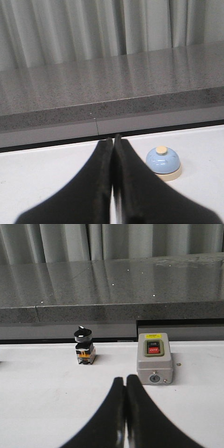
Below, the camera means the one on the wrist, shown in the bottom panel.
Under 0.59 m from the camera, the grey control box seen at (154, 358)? yes
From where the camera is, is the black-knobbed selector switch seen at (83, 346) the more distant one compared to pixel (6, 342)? no
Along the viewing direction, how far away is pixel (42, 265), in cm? Roughly 107.4 cm from the viewpoint.
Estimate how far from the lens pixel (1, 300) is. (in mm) The camera is 600 mm from pixel (1, 300).
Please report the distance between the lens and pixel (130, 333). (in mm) Its depth is about 542 mm.
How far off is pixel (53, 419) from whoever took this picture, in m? Around 0.355 m.
